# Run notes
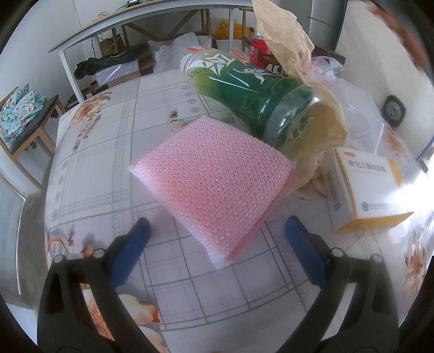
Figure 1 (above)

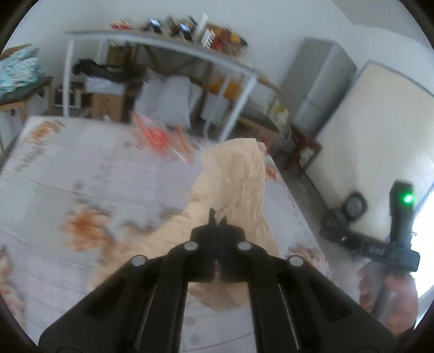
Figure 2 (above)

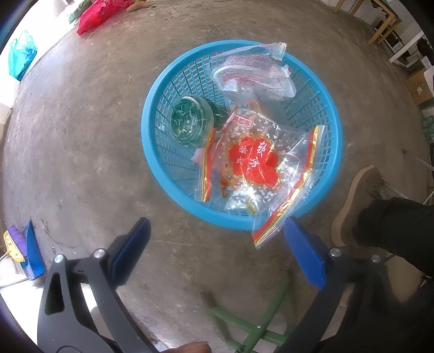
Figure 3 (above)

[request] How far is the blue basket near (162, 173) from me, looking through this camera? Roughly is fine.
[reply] 17 cm
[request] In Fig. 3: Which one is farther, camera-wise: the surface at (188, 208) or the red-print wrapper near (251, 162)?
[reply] the red-print wrapper near (251, 162)
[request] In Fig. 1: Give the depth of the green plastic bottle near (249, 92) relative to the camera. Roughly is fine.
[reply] 14 cm
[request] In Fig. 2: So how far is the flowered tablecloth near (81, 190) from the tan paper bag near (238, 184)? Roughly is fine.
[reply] 25 cm
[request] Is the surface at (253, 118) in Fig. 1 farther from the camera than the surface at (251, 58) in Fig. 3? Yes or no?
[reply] no
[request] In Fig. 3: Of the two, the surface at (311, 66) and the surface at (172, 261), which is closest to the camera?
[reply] the surface at (172, 261)
